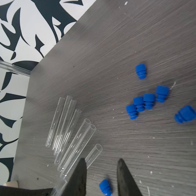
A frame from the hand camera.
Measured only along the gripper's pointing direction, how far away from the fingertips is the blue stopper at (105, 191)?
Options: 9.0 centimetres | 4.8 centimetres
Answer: 4.8 centimetres
